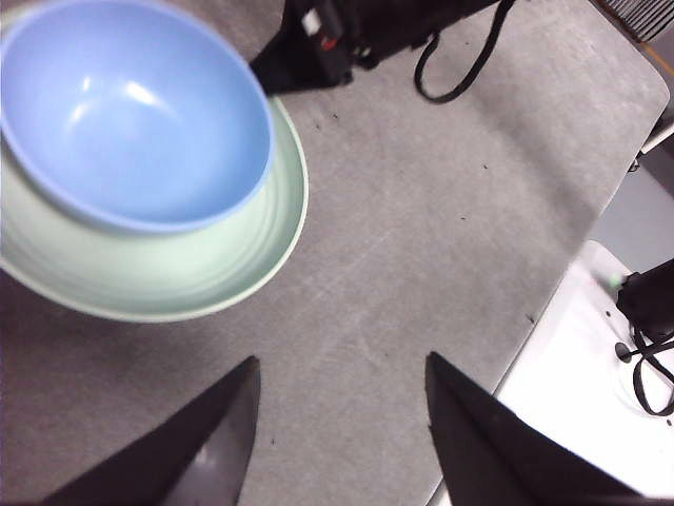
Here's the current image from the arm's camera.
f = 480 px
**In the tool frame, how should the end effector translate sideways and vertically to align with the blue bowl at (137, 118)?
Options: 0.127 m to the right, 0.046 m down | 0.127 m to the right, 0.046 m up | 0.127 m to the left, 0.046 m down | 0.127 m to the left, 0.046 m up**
0.127 m to the left, 0.046 m up

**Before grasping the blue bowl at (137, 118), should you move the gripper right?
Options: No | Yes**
No

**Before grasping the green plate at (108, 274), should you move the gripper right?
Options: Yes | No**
No

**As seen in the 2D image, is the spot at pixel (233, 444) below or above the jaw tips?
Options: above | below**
below

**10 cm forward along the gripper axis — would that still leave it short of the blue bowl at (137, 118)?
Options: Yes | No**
Yes

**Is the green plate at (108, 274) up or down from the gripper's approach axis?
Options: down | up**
down

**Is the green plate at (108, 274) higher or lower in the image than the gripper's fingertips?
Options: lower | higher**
higher

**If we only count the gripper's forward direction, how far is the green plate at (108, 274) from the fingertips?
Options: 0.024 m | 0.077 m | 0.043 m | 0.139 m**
0.139 m

